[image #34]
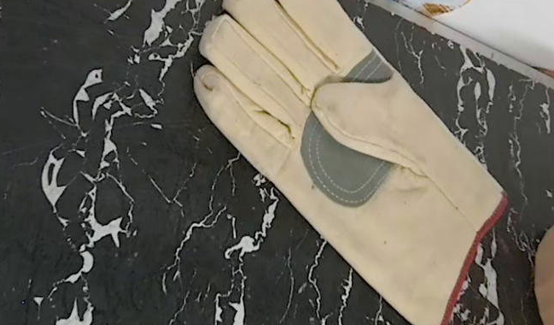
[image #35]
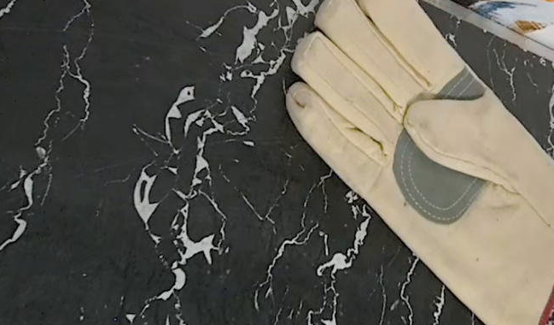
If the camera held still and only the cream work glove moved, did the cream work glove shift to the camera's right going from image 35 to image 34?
No.

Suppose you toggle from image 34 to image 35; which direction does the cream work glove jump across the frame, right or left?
Right.

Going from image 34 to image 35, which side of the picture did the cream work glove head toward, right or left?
Right.

